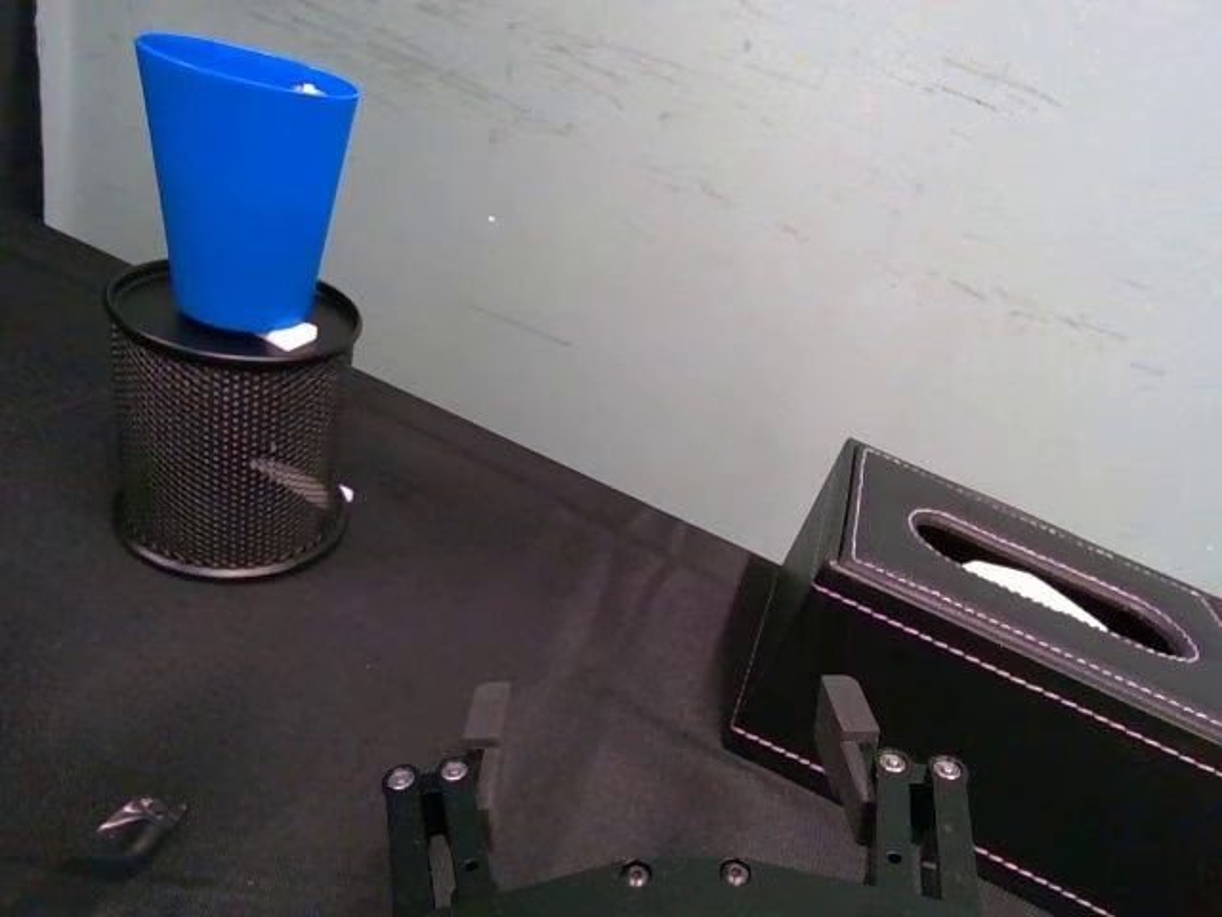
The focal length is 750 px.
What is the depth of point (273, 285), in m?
0.248
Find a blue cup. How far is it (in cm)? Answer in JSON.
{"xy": [243, 184], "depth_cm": 22.2}
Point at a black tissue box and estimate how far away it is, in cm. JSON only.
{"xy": [993, 667], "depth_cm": 25.0}
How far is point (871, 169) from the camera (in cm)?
60.7
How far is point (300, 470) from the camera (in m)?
0.281
